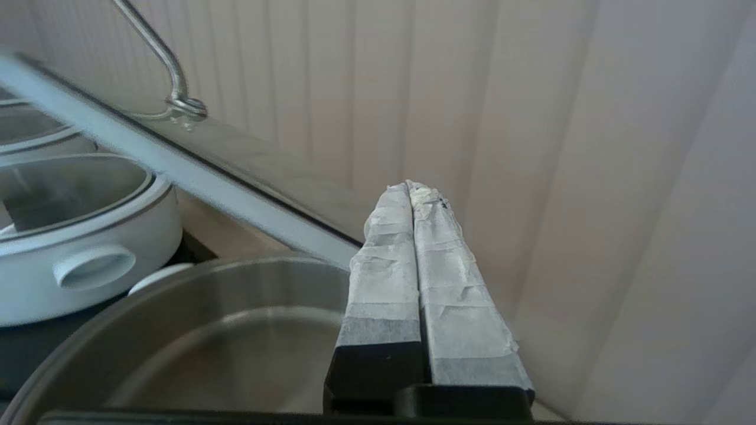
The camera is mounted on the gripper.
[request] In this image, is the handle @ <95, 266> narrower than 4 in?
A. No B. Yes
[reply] B.
